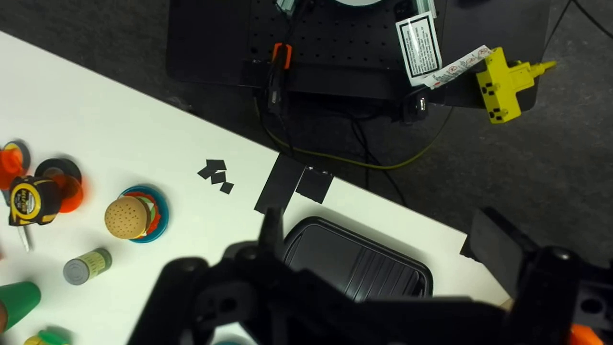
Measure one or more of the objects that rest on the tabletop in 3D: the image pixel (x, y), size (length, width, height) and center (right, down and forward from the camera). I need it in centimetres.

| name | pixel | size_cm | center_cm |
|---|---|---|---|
| small tin can | [78, 270] | [4.5, 4.2, 6.3] | [-36.4, 15.7, 59.5] |

